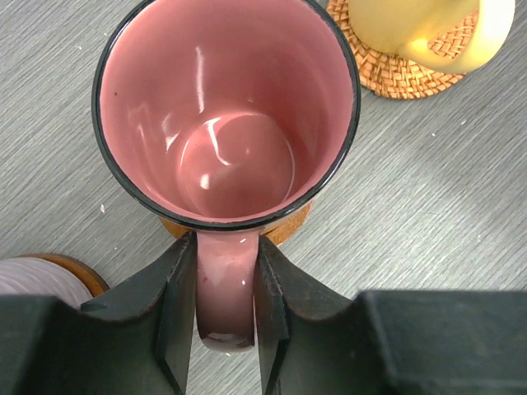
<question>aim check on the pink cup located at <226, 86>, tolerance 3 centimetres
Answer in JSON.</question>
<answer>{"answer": false}</answer>
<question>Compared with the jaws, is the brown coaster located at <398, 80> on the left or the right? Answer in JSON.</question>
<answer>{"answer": "right"}</answer>
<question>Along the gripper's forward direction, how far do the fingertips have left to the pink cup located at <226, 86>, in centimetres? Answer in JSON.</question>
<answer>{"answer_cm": 5.1}</answer>
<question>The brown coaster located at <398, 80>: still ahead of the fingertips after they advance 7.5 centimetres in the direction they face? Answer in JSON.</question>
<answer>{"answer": true}</answer>
